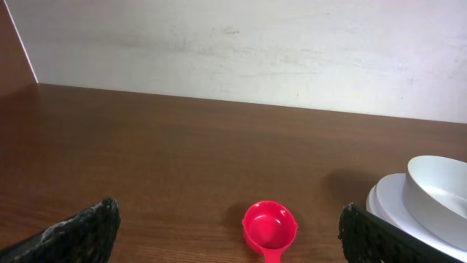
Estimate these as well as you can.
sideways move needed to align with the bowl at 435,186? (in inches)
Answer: 10.5 inches right
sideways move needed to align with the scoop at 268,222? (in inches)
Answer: 1.7 inches right
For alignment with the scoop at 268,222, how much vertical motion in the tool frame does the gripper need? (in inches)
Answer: 6.2 inches down
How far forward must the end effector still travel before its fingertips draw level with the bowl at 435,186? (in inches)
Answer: 6.9 inches
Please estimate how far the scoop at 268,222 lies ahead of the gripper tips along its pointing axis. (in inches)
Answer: 5.7 inches
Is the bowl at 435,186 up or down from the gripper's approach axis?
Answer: down
